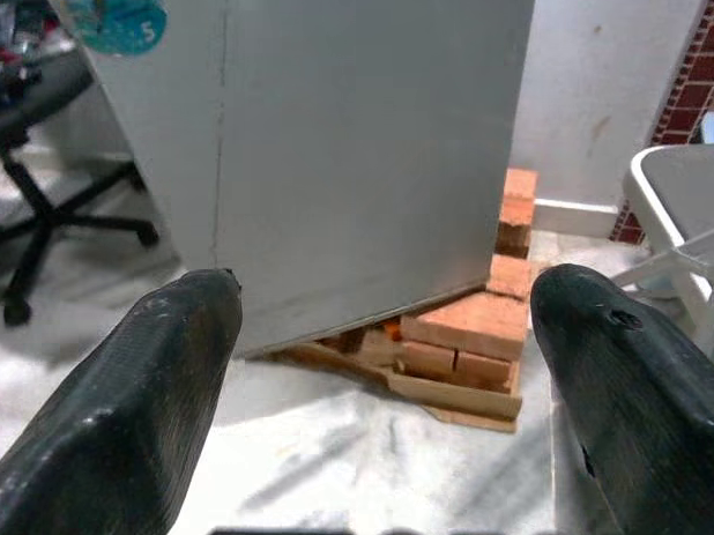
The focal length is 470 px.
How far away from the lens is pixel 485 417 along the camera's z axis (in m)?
0.851

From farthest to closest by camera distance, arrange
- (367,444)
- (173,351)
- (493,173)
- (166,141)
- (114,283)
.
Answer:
(114,283) → (367,444) → (493,173) → (166,141) → (173,351)

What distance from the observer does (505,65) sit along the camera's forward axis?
1.798 feet

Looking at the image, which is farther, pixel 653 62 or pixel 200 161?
pixel 653 62

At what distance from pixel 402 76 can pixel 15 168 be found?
1.127 metres

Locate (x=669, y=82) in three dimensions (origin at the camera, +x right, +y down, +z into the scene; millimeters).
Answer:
(588, -348, 877)

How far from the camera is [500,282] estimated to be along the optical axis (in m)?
0.823

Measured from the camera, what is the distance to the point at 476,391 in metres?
0.823

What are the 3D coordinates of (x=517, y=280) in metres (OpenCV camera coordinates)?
(0.281, 0.023, 0.824)

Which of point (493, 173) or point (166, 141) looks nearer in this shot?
point (166, 141)

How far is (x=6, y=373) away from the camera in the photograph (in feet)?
3.328

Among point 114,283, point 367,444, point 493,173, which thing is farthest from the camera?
point 114,283

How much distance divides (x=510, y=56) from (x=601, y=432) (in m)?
0.555

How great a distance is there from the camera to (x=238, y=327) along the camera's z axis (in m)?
0.103

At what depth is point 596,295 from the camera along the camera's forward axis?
83mm

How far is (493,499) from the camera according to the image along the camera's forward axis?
0.756 metres

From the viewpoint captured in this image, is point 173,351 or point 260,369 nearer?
point 173,351

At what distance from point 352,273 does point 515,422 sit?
423mm

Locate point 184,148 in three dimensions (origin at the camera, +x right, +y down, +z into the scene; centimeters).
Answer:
(-17.2, -11.9, 46.9)

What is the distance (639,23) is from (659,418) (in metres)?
1.016

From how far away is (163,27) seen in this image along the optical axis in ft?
1.299

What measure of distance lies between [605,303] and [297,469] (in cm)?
82.9

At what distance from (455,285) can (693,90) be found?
0.582 meters
